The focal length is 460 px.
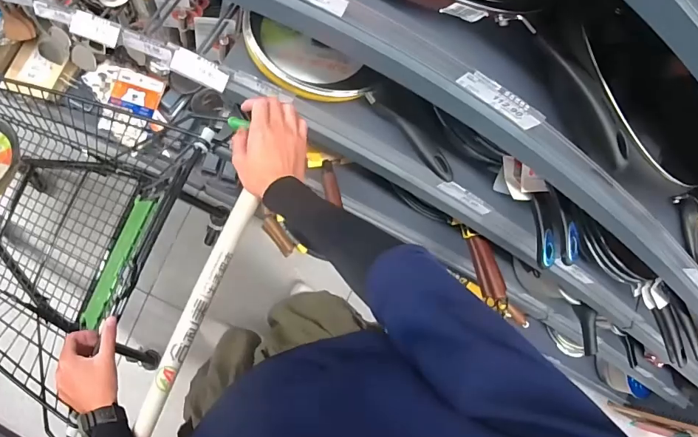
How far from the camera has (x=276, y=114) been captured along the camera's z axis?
562 millimetres

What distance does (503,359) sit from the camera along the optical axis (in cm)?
27.8

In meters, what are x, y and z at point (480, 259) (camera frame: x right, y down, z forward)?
(0.282, 0.081, 0.944)

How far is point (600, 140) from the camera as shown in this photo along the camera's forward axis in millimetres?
415

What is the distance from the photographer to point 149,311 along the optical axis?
4.632ft

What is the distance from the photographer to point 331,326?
0.678 meters

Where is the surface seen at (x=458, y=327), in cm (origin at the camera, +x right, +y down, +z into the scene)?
(7.7, 7.4, 30.5)

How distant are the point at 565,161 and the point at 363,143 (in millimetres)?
331

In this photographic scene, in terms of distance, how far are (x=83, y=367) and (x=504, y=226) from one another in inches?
28.25

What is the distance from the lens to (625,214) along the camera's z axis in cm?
53.9

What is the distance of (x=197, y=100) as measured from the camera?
117.0 cm

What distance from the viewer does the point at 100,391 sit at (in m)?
0.481

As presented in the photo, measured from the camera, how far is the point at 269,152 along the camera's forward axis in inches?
21.38

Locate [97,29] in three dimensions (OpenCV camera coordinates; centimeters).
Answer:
(-41.3, -33.8, 64.6)
